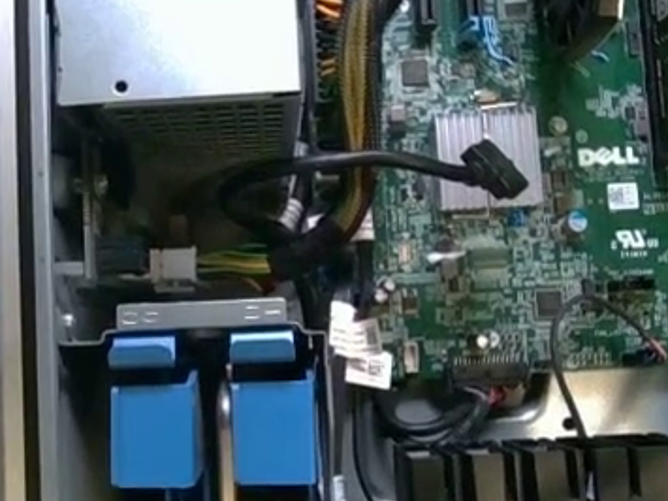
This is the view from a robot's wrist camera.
the point at (529, 247) depth value - 34.3 cm
the point at (93, 488) to the point at (441, 398) dist - 17.5 cm
range to the point at (563, 243) - 34.4 cm
range the point at (34, 223) to the point at (563, 243) - 24.2 cm
more distant: the point at (403, 12) or the point at (93, 488) - the point at (403, 12)
Euclidean distance the point at (403, 12) to the point at (110, 377) - 23.3 cm
the point at (34, 223) depth - 17.7 cm
